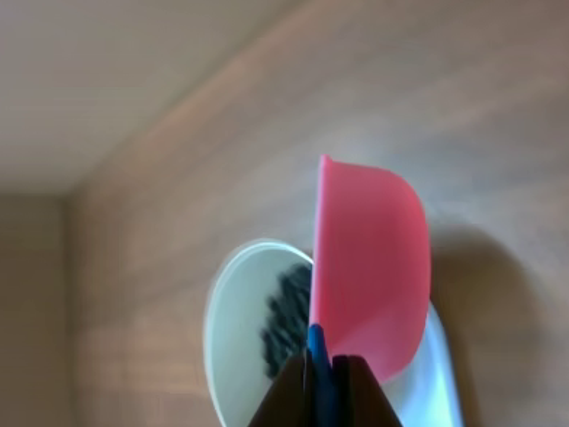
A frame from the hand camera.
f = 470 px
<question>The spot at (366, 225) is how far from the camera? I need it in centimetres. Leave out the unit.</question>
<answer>12.6</answer>
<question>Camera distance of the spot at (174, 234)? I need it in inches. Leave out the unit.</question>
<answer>25.3</answer>
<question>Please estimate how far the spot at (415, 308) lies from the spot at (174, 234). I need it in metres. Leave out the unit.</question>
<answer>0.546</answer>
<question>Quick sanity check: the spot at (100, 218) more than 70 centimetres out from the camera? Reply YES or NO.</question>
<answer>YES.</answer>
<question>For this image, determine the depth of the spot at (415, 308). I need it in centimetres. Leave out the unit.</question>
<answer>12.5</answer>
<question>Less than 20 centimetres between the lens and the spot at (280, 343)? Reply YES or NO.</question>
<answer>NO.</answer>
